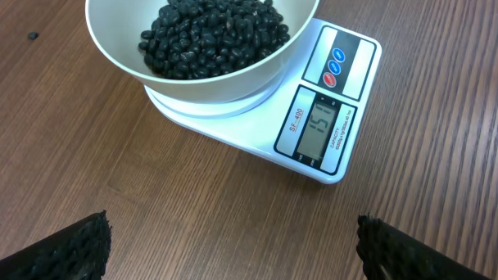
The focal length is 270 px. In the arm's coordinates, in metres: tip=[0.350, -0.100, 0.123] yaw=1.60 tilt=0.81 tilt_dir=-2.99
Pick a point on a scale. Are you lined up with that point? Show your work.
Scale: at (292, 124)
Going straight down, the gripper lands at: (258, 231)
Gap right in the image ≈ 0.032 m
Gap up in the image ≈ 0.087 m
Image right, in the arm's axes = (cos(yaw), sin(yaw)) = (cos(1.60), sin(1.60)) = (-0.029, 1.000)
Image up, in the arm's axes = (-sin(yaw), cos(yaw)) = (-1.000, -0.029)
Move = gap right * image right + gap up * image up = 0.032 * (-0.029, 1.000) + 0.087 * (-1.000, -0.029) = (-0.088, 0.029) m
Goal = tip + move = (0.350, -0.100) + (-0.088, 0.029) = (0.262, -0.071) m
Length of the move = sqrt((-0.088)^2 + 0.029^2) = 0.093 m
Lined up (within 0.02 m)? 0.093 >= 0.02, so no
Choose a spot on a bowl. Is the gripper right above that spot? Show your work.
Bowl: at (121, 7)
Going straight down, the gripper lands at: (258, 231)
Gap right in the image ≈ -0.107 m
Gap up in the image ≈ 0.173 m
Image right, in the arm's axes = (cos(yaw), sin(yaw)) = (cos(1.60), sin(1.60)) = (-0.029, 1.000)
Image up, in the arm's axes = (-sin(yaw), cos(yaw)) = (-1.000, -0.029)
Move = gap right * image right + gap up * image up = -0.107 * (-0.029, 1.000) + 0.173 * (-1.000, -0.029) = (-0.170, -0.112) m
Goal = tip + move = (0.350, -0.100) + (-0.170, -0.112) = (0.180, -0.212) m
Length of the move = sqrt((-0.170)^2 + (-0.112)^2) = 0.204 m
Lined up (within 0.02 m)? 0.204 >= 0.02, so no
